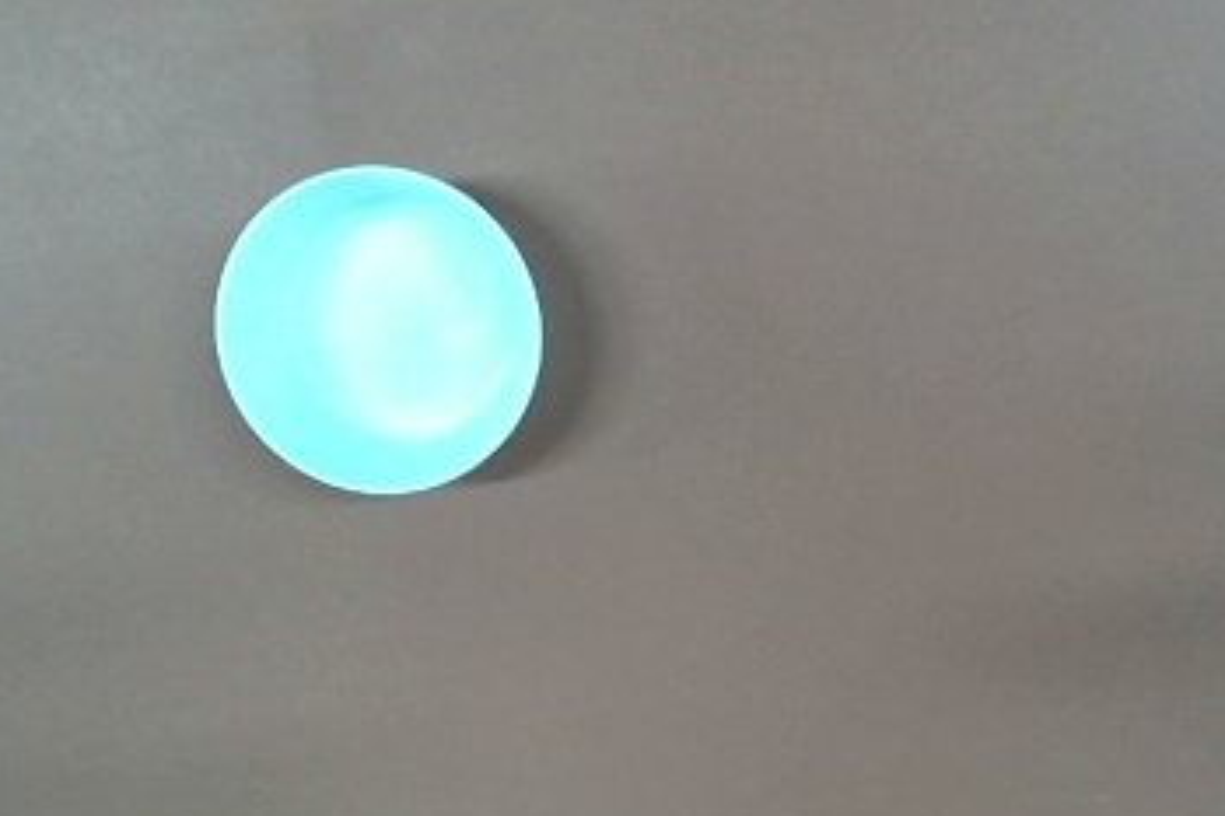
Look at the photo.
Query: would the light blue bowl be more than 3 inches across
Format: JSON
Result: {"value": true}
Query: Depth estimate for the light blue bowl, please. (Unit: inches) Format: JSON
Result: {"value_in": 20.8}
